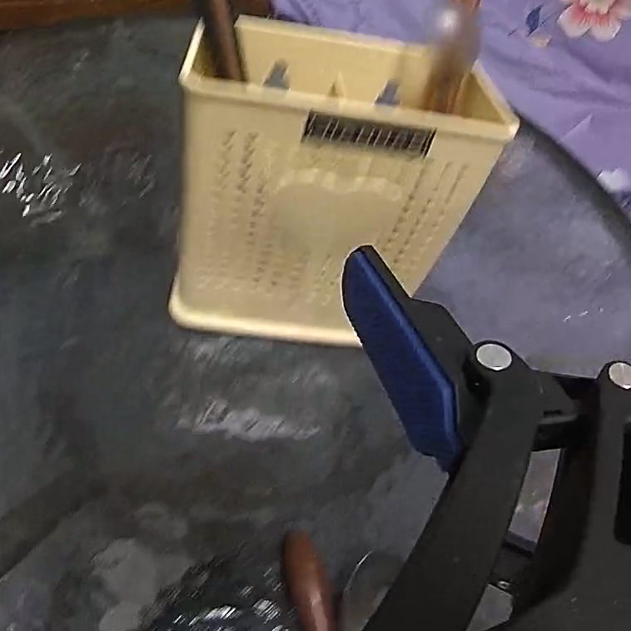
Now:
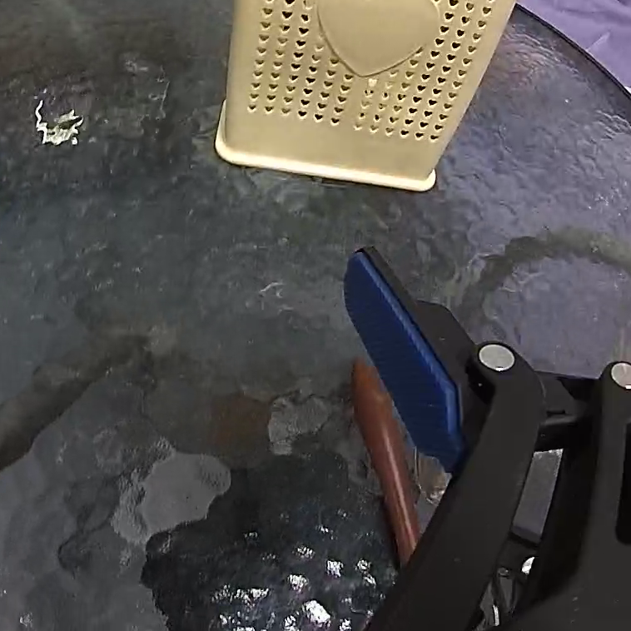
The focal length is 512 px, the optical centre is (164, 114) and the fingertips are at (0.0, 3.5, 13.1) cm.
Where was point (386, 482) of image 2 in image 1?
out of view
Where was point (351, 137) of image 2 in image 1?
[309, 305]
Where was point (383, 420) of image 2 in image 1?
[312, 580]
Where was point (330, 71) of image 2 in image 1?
[285, 248]
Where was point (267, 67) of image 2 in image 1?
[219, 243]
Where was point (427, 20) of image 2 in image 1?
[389, 205]
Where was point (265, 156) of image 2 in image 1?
[220, 319]
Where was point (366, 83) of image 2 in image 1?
[323, 260]
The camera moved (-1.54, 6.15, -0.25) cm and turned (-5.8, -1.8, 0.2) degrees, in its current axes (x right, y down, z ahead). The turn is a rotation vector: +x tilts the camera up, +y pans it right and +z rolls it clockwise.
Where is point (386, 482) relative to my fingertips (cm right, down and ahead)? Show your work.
Same point in image 1: out of view, so can't triangulate
Estimated depth ≈ 13.9 cm
Right of the camera ≈ 8.2 cm
Down from the camera ≈ 13.6 cm
Offset = (right, down, depth) - fingertips = (8.2, 13.6, 13.9) - (0.0, 3.5, 13.1) = (8.2, 10.1, 0.8) cm
Between the fingers? no
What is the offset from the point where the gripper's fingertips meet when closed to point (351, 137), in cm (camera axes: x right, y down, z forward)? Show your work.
Same point in image 1: (309, 305)
Lens distortion: too large to triangulate
Estimated depth ≈ 26.1 cm
Right of the camera ≈ 10.0 cm
Down from the camera ≈ 1.3 cm
Offset = (right, down, depth) - fingertips = (10.0, 1.3, 26.1) - (0.0, 3.5, 13.1) = (10.0, -2.2, 13.0) cm
Between the fingers? no
